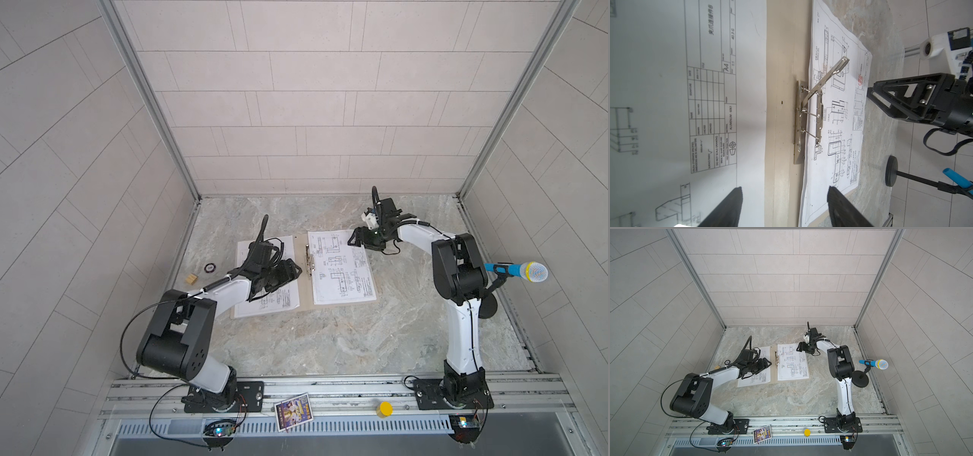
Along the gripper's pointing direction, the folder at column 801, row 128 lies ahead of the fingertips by 8 centimeters.
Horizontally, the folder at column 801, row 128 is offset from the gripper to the right.
